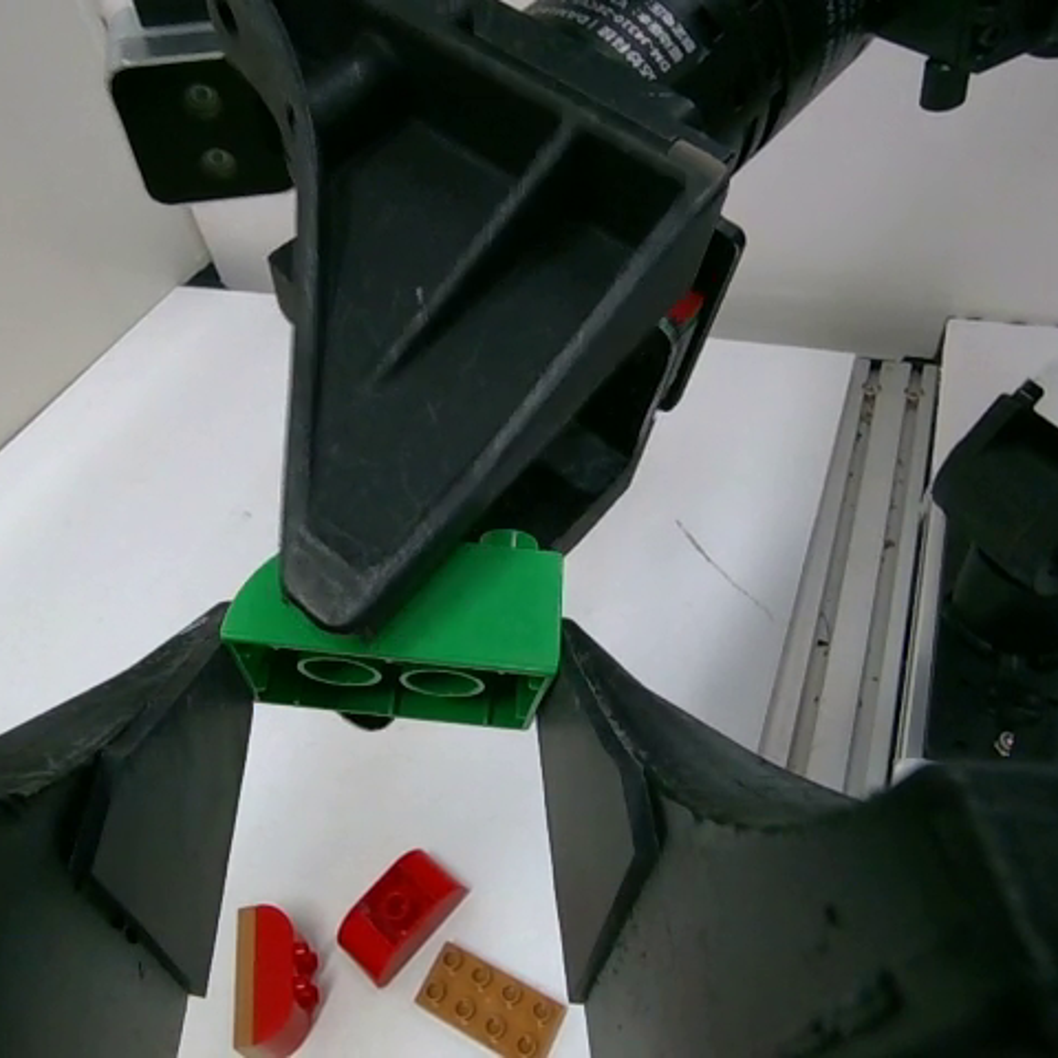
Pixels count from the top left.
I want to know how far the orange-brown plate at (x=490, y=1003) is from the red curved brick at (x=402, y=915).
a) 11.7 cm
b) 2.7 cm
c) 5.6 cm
c
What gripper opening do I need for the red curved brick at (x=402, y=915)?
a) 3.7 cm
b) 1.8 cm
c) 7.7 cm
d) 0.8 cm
a
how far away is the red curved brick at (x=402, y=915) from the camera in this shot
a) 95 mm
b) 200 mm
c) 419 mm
c
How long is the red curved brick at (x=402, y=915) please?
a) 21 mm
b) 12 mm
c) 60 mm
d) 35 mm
c
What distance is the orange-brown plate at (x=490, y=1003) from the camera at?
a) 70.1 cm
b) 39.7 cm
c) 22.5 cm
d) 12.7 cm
b
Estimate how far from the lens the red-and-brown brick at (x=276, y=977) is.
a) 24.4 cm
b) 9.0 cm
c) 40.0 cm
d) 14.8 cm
c
